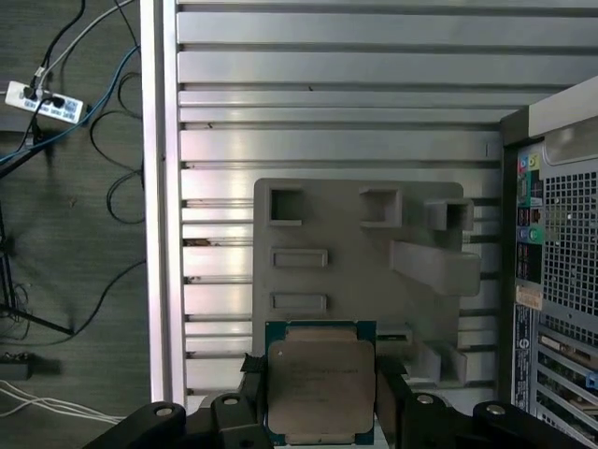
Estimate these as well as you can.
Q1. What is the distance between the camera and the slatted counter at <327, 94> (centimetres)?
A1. Approximately 38.0 cm.

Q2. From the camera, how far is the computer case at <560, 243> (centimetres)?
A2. Approximately 31.6 cm.

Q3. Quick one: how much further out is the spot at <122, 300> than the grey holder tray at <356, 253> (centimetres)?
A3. Approximately 81.2 cm.

